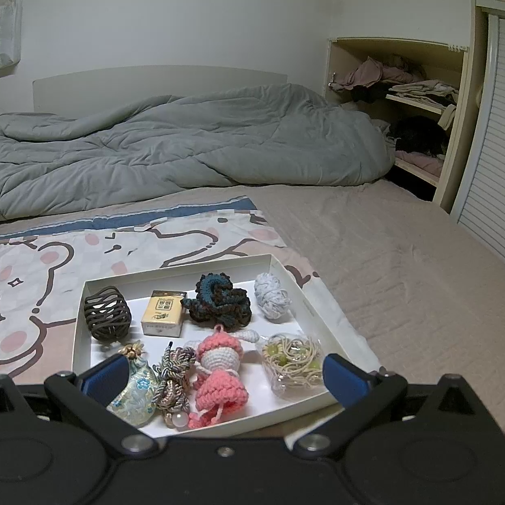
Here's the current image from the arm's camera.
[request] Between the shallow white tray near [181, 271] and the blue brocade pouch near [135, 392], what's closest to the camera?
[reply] The blue brocade pouch.
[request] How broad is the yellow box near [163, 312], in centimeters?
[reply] 5.6 centimeters.
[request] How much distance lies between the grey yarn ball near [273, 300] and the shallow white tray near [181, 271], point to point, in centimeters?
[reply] 15.2 centimeters.
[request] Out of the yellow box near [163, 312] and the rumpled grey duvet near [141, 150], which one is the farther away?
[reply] The rumpled grey duvet.
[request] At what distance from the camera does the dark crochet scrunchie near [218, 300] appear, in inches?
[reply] 15.9 inches.
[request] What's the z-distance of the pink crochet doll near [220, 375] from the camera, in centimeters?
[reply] 31.0 centimeters.
